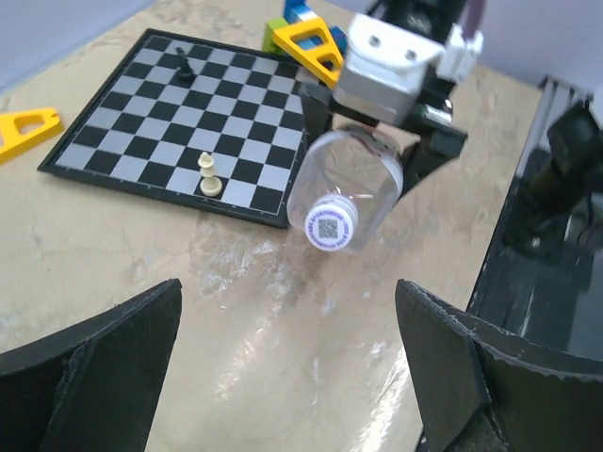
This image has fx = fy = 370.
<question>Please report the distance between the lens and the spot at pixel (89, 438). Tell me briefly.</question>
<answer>Depth: 8.5 cm.</answer>
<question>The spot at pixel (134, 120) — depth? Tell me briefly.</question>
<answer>Roughly 50.0 cm from the viewpoint.</answer>
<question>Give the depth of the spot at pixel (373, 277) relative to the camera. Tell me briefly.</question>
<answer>Around 43.7 cm.</answer>
